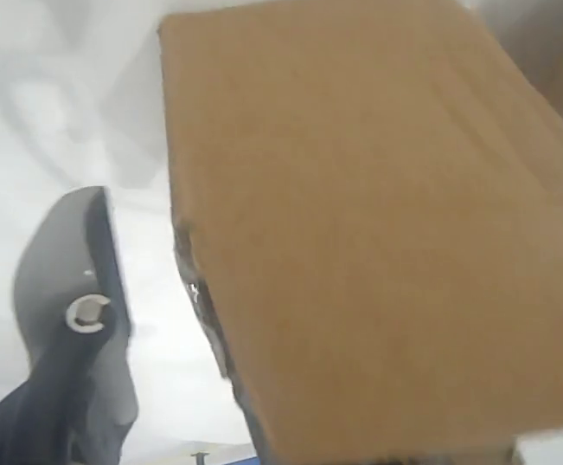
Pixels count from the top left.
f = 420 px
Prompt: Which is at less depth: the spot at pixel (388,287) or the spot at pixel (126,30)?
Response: the spot at pixel (388,287)

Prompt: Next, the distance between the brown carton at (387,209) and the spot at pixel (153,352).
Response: approximately 267 mm

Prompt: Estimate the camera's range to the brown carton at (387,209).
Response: approximately 85 mm

